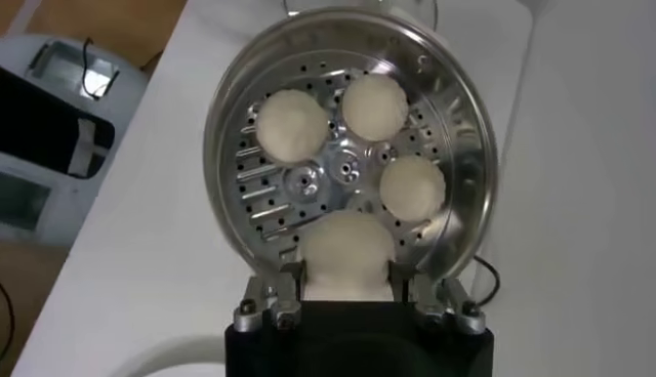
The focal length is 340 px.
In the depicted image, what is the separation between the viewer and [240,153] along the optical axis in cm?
36.3

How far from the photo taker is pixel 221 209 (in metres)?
0.299

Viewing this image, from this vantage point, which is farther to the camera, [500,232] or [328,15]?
[500,232]

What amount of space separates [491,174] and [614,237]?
8.85 inches

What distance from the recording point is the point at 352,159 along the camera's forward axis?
39.8cm

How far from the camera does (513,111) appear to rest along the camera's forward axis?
25.73 inches

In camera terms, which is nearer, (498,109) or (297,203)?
(297,203)

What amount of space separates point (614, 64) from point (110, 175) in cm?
73.8

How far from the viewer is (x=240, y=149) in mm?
363

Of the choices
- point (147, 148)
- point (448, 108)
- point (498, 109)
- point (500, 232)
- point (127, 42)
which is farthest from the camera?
point (127, 42)

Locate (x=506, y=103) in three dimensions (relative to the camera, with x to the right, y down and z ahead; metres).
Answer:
(0.337, -0.171, 0.652)

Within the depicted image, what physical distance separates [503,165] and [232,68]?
20.84 inches

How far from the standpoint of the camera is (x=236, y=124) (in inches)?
14.11

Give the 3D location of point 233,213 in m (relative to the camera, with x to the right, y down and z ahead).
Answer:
(-0.102, 0.022, 0.350)

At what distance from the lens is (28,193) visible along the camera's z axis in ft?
2.937

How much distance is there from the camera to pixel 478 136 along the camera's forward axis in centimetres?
37.6

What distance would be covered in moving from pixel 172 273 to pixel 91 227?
0.121 metres

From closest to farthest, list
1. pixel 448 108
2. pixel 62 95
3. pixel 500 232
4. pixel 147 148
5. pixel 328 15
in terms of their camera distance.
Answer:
pixel 328 15 → pixel 448 108 → pixel 147 148 → pixel 500 232 → pixel 62 95

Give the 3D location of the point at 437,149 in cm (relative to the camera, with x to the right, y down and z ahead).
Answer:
(13.2, -5.5, 42.7)

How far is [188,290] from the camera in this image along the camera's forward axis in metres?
0.472

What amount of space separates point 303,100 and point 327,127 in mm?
43

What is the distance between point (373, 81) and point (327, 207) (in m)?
0.150

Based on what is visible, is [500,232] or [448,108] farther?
[500,232]
